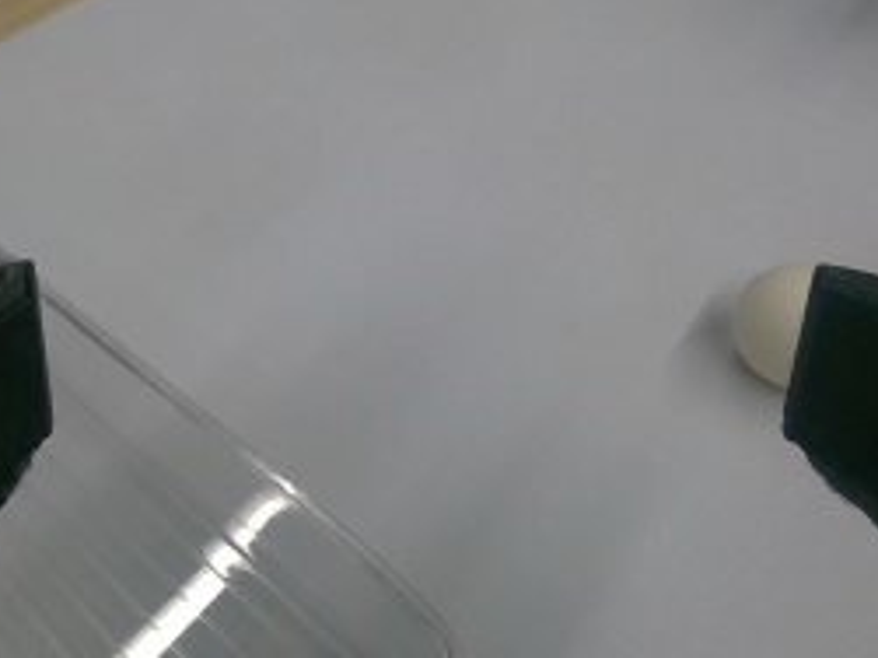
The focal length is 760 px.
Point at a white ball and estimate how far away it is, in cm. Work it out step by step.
Position in the image: (774, 299)
Opposite edges: (755, 370), (778, 268)
Span in the image = √((778 − 755)² + (370 − 268)²) = 105 px
True span ≈ 3.4 cm
Depth = focal length × true span ÷ span in the image = 760 × 3.4 ÷ 105 = 24.6 cm
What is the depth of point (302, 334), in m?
0.278
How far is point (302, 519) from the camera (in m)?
0.232
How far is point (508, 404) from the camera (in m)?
0.253
